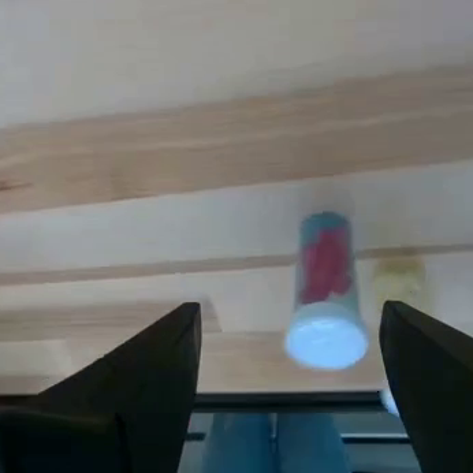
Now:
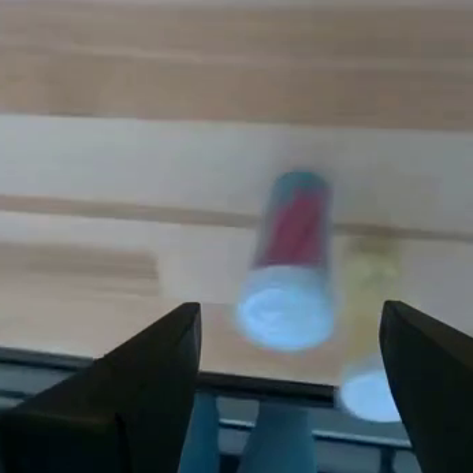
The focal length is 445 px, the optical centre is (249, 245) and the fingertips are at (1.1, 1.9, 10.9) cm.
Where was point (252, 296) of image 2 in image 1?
[296, 323]
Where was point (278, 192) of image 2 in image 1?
[304, 232]
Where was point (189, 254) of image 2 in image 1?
[241, 295]
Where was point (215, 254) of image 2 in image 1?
[263, 292]
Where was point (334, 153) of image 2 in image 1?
[350, 194]
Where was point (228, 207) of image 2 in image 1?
[268, 250]
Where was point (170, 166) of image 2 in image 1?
[214, 225]
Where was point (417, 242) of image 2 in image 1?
[438, 256]
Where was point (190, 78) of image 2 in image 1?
[221, 155]
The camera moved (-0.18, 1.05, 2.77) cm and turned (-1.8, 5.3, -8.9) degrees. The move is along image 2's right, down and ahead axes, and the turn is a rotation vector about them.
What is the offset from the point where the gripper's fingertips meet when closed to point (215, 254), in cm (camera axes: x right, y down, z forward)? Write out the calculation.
In image 1: (263, 292)
Lens distortion: small
Corrected for the turn = (263, 292) rotated by (1.8, -5.3, 8.9) degrees = (216, 276)
Parallax in y = 276 - 254 = 22 px
Pixels from centre = 276 - 245 = 31 px
Depth = (focal length × move down - pixels from centre × move ahead) / parallax = (445 × 1.05 - 31 × 2.77) / 22 = (467.25 - 85.87) / 22 = 381.38 / 22 = 17.3 cm
Right of the camera = (x - centre x) × depth / focal length = (215 - 249) × 17.3 / 445 = -1.3 cm
Down from the camera = (y - centre y) × depth / focal length = (254 - 245) × 17.3 / 445 = 0.3 cm
Offset = (right, down, depth) - fingertips = (-1.3, 0.3, 17.3) - (1.1, 1.9, 10.9) = (-2.4, -1.6, 6.4) cm
Between the fingers? no
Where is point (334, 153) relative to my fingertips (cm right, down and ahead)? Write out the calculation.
In image 1: (350, 194)
Lens distortion: small
Corrected for the turn = (350, 194) rotated by (1.8, -5.3, 8.9) degrees = (316, 194)
Parallax in y = 194 - 153 = 41 px
Pixels from centre = 194 - 245 = -51 px
Depth = (focal length × move down - pixels from centre × move ahead) / parallax = (445 × 1.05 - (-51) × 2.77) / 41 = (467.25 - (-141.27)) / 41 = 608.52 / 41 = 14.8 cm
Right of the camera = (x - centre x) × depth / focal length = (334 - 249) × 14.8 / 445 = 2.8 cm
Down from the camera = (y - centre y) × depth / focal length = (153 - 245) × 14.8 / 445 = -3.1 cm
Offset = (right, down, depth) - fingertips = (2.8, -3.1, 14.8) - (1.1, 1.9, 10.9) = (1.7, -5.0, 3.9) cm
Between the fingers? no
